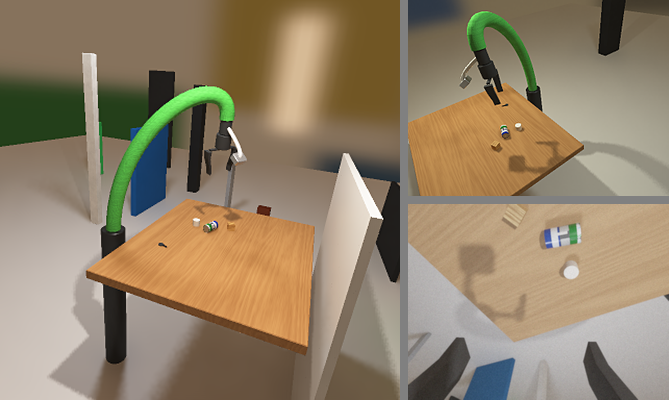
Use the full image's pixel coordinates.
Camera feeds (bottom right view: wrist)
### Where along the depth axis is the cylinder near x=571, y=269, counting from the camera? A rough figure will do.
30 centimeters

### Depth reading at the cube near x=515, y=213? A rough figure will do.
25 centimeters

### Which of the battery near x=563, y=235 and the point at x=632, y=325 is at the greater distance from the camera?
the point at x=632, y=325

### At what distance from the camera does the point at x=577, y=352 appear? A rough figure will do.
156 centimeters

